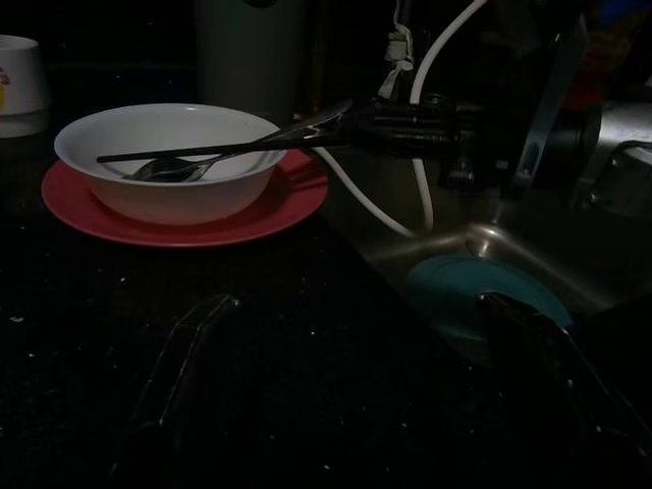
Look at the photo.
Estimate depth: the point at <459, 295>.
The z-distance from the camera to the point at <459, 295> is 52.0 centimeters.
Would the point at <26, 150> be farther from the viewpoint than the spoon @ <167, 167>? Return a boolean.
true
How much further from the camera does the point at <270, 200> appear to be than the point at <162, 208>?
The additional distance from the camera to the point at <270, 200>, beyond the point at <162, 208>, is 7.5 centimeters.
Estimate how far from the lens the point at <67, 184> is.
The depth at the point at <67, 184> is 30.0 centimeters.
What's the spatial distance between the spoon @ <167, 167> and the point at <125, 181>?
The segment joining the spoon @ <167, 167> and the point at <125, 181> has a length of 6.0 centimeters.
